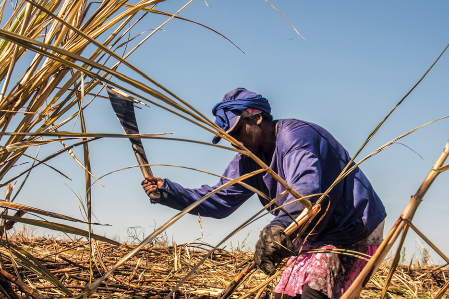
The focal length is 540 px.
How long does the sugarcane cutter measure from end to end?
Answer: Roughly 0.49 m
